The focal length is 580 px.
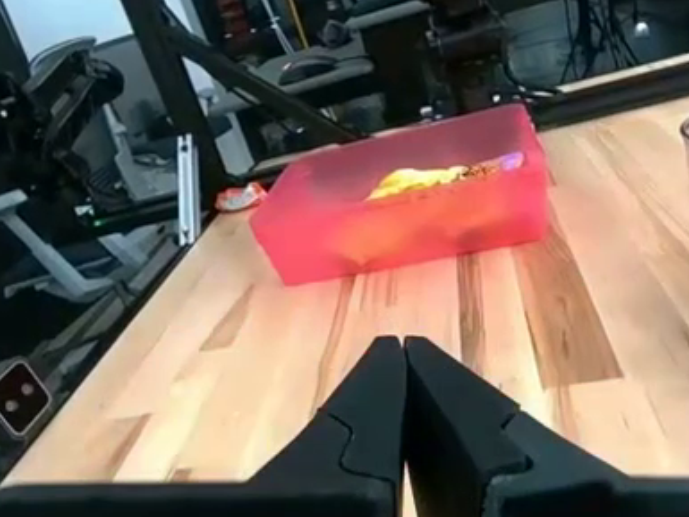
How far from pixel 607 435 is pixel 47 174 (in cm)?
77.8

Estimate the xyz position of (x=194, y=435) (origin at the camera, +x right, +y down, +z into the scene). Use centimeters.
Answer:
(-9.7, 11.5, 37.7)

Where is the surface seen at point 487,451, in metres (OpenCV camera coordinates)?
(0.016, 0.021, 0.064)

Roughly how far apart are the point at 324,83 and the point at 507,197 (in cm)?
77.5

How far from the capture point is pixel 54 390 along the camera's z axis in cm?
45.4

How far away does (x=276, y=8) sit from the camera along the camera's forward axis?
11.073ft

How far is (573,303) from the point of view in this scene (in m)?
0.38

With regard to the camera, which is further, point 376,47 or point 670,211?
point 376,47

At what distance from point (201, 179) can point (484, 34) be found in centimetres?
39.7

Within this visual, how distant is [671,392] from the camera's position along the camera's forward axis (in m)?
0.29

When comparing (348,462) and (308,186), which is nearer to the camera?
(348,462)

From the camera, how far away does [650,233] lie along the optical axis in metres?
0.43

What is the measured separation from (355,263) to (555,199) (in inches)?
7.56

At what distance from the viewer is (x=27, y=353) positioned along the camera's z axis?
7.912 ft

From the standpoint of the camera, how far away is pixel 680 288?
1.182ft

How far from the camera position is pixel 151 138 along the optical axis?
3.42 m

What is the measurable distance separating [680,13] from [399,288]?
3504 millimetres

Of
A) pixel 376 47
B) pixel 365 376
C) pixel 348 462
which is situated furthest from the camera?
pixel 376 47

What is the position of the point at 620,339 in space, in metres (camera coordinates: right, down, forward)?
(0.162, 0.047, 0.338)

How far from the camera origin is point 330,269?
50.9 centimetres

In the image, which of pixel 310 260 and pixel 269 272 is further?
pixel 269 272

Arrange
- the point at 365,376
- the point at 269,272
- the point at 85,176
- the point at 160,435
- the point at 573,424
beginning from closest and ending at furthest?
the point at 365,376, the point at 573,424, the point at 160,435, the point at 269,272, the point at 85,176
